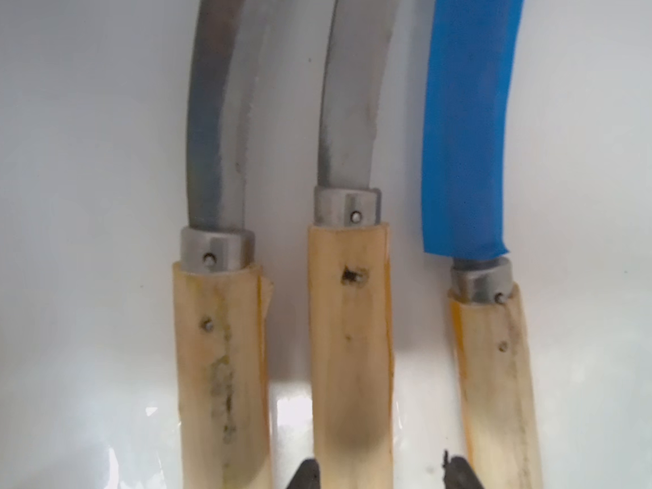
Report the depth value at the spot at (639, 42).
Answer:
108 mm
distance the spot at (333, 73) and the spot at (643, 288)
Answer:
125 mm
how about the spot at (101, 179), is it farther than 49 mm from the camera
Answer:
yes
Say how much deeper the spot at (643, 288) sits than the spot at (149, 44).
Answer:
25 mm
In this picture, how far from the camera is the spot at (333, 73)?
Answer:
90 mm
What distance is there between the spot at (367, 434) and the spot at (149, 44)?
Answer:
107 mm
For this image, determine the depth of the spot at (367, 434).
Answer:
100 mm
